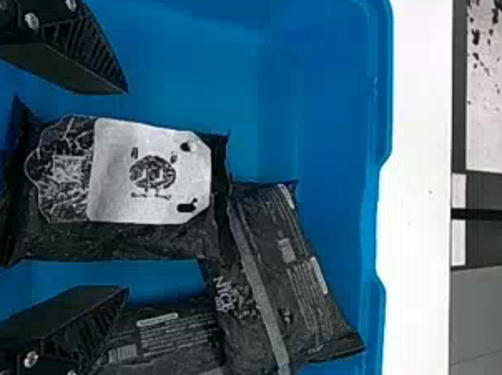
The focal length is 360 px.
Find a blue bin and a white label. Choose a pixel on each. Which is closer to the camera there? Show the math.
Blue bin: at (260, 65), depth: about 27.8 cm
White label: at (152, 163), depth: about 20.0 cm
Depths: 20.0 < 27.8
Closer to the camera: white label
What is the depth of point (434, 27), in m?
0.380
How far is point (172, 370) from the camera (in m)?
0.202
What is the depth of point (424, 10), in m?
0.373
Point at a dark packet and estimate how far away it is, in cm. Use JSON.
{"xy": [286, 327], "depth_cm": 21.5}
